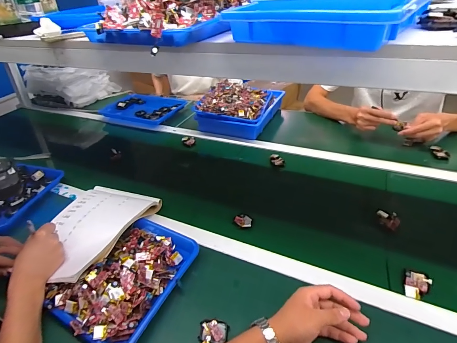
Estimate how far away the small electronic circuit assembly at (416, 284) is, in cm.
51.8
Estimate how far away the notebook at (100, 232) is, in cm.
69.0
